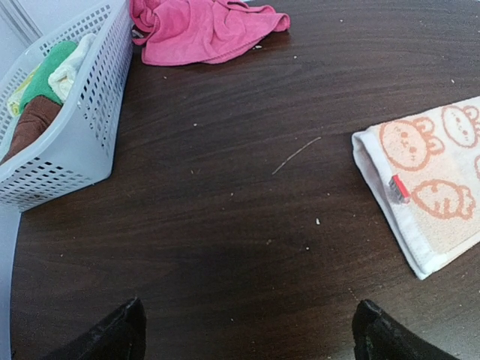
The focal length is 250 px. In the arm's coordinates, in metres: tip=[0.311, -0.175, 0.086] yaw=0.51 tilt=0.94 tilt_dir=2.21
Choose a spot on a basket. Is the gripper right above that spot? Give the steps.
Basket: at (70, 157)
Spot straight below the gripper: (267, 317)
Error right in the picture ≈ -0.155 m
Error up in the picture ≈ 0.108 m
Picture right, in the arm's axes = (cos(yaw), sin(yaw)) = (cos(0.51), sin(0.51)) = (0.873, 0.488)
Picture up, in the arm's axes = (-sin(yaw), cos(yaw)) = (-0.488, 0.873)
Move = error right × picture right + error up × picture up = -0.155 × (0.873, 0.488) + 0.108 × (-0.488, 0.873) = (-0.188, 0.019) m
New position = tip + move = (0.311, -0.175) + (-0.188, 0.019) = (0.123, -0.156) m
Distance to move = √((-0.188)² + 0.019²) = 0.189 m
Lined up (within 0.02 m)? 0.189 ≥ 0.02, so no
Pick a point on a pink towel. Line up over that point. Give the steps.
Pink towel: at (211, 31)
Spot straight below the gripper: (267, 317)
Error right in the picture ≈ -0.060 m
Error up in the picture ≈ 0.328 m
Picture right, in the arm's axes = (cos(yaw), sin(yaw)) = (cos(0.51), sin(0.51)) = (0.873, 0.488)
Picture up, in the arm's axes = (-sin(yaw), cos(yaw)) = (-0.488, 0.873)
Move = error right × picture right + error up × picture up = -0.060 × (0.873, 0.488) + 0.328 × (-0.488, 0.873) = (-0.212, 0.257) m
New position = tip + move = (0.311, -0.175) + (-0.212, 0.257) = (0.099, 0.082) m
Distance to move = √((-0.212)² + 0.257²) = 0.333 m
Lined up to begin with (within 0.02 m)? 0.333 ≥ 0.02, so no
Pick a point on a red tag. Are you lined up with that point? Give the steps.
Red tag: at (399, 187)
Spot straight below the gripper: (267, 317)
Error right in the picture ≈ 0.100 m
Error up in the picture ≈ 0.079 m
Picture right, in the arm's axes = (cos(yaw), sin(yaw)) = (cos(0.51), sin(0.51)) = (0.873, 0.488)
Picture up, in the arm's axes = (-sin(yaw), cos(yaw)) = (-0.488, 0.873)
Move = error right × picture right + error up × picture up = 0.100 × (0.873, 0.488) + 0.079 × (-0.488, 0.873) = (0.049, 0.118) m
New position = tip + move = (0.311, -0.175) + (0.049, 0.118) = (0.360, -0.057) m
Distance to move = √(0.049² + 0.118²) = 0.128 m
Lined up (within 0.02 m)? 0.128 ≥ 0.02, so no
